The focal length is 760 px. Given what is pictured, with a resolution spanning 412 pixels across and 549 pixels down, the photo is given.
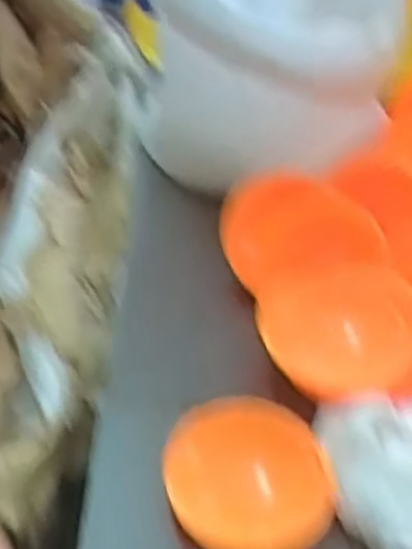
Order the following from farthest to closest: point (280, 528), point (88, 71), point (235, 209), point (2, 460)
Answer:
point (88, 71) → point (235, 209) → point (2, 460) → point (280, 528)

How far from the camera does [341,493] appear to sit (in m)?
0.255

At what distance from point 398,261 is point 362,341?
38 mm

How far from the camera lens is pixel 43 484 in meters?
0.286

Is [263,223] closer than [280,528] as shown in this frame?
No

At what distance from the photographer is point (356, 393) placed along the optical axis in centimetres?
27.8

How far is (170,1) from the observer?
13.91 inches

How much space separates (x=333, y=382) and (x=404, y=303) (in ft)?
0.141

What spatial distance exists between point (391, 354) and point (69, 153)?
19.8cm

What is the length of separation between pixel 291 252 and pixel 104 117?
0.174 metres

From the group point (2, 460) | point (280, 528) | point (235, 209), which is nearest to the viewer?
point (280, 528)

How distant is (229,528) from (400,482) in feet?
0.188

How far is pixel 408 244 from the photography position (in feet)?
1.013

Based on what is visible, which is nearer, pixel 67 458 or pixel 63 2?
pixel 67 458

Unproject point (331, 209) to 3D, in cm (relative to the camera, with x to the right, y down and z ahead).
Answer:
(5.0, -2.6, 31.0)

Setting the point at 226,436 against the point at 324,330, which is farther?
the point at 324,330

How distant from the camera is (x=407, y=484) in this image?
9.77 inches

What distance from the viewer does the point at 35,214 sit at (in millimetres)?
358

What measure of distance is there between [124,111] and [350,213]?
0.567 ft

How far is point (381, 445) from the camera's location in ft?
0.860

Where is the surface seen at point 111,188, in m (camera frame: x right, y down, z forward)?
(-0.050, -0.046, 0.402)

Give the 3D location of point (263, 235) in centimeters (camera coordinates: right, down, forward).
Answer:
(2.3, -1.6, 31.0)

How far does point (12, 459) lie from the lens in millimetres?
288
